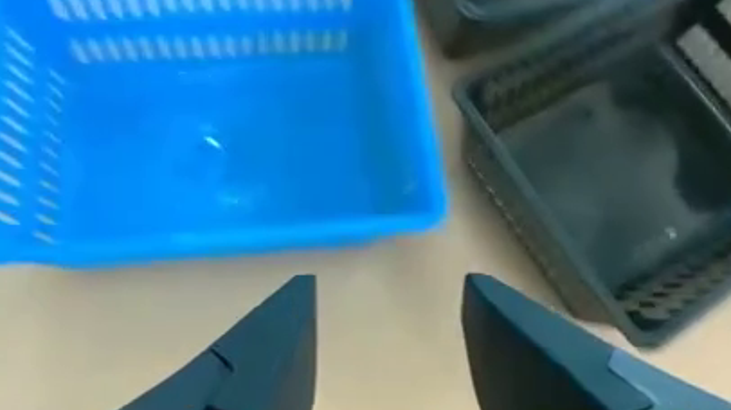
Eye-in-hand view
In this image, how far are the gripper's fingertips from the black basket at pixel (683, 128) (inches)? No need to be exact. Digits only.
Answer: 9
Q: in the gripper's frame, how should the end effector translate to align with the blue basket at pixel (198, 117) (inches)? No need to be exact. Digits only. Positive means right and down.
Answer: (-3, +0)
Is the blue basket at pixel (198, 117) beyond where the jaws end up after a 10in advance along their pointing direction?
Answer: no
